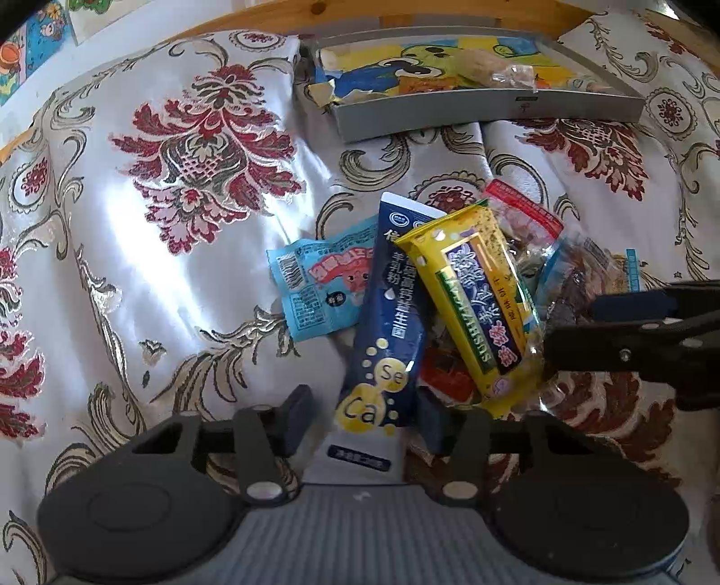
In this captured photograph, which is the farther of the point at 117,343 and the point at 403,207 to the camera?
the point at 403,207

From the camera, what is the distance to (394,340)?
0.519 feet

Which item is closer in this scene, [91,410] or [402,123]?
[91,410]

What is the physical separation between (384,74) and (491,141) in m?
0.173

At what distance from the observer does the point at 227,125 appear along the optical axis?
0.221 m

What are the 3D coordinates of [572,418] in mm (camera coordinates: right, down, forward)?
(115, 59, 150)

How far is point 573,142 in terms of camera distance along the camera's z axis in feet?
0.734

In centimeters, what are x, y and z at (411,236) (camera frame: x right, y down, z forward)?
(2.4, -3.7, 16.2)

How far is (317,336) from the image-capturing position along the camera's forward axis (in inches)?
7.26

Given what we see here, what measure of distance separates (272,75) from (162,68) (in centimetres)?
11.4

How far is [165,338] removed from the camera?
0.137 meters

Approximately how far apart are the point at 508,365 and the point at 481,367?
0.053 feet

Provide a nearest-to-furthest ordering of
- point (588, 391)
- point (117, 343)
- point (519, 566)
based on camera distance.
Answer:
point (519, 566)
point (117, 343)
point (588, 391)

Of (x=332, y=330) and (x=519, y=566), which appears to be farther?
(x=332, y=330)

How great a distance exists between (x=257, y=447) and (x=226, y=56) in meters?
0.346

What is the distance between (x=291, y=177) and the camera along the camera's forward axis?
234 mm

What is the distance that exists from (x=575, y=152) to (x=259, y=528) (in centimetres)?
31.9

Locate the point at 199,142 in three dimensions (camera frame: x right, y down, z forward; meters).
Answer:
(-0.128, -0.133, 0.213)

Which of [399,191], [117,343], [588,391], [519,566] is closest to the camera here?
[519,566]

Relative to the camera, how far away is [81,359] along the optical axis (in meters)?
0.148

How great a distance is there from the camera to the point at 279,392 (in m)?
0.163

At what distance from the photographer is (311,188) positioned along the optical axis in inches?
9.63

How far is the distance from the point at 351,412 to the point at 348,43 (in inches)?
18.34
